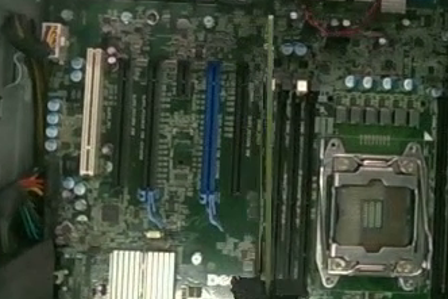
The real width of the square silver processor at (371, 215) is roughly 8 cm.
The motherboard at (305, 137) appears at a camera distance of 37 cm.
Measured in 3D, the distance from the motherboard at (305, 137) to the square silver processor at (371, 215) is 7 cm.
